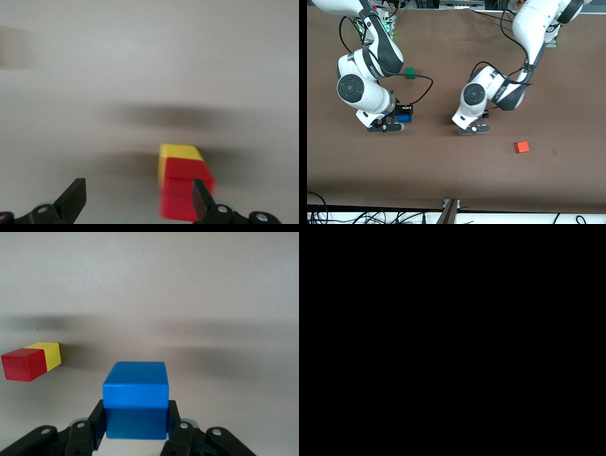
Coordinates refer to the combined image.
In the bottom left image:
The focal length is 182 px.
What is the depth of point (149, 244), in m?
0.33
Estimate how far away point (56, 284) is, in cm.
36.7
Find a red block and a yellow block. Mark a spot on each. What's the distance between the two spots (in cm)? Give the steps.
Red block: pixel (23, 365), depth ~ 31.4 cm
Yellow block: pixel (49, 354), depth ~ 36.9 cm
Offset in the image plane ~ 2.2 cm
Depth offset = 36.9 - 31.4 = 5.5 cm
Straight-line distance = sqrt(offset in the image plane**2 + depth offset**2) = sqrt(2.2**2 + 5.5**2) = 5.9 cm
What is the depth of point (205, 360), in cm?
37.6
